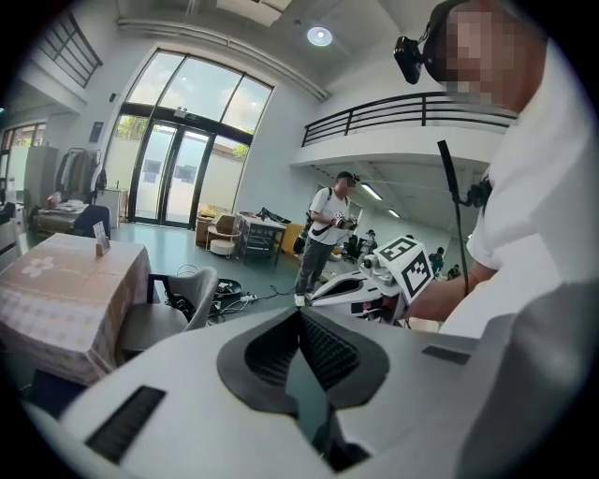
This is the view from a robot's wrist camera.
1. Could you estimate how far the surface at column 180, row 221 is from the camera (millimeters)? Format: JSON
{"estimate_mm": 2970}
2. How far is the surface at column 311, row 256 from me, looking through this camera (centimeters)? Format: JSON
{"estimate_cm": 168.6}
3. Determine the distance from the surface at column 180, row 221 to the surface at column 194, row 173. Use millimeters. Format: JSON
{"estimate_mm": 1248}
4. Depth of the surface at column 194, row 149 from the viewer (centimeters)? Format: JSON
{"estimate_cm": 261.9}
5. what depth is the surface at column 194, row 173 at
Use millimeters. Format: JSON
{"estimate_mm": 2823}
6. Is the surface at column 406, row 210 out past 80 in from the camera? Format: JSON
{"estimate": true}
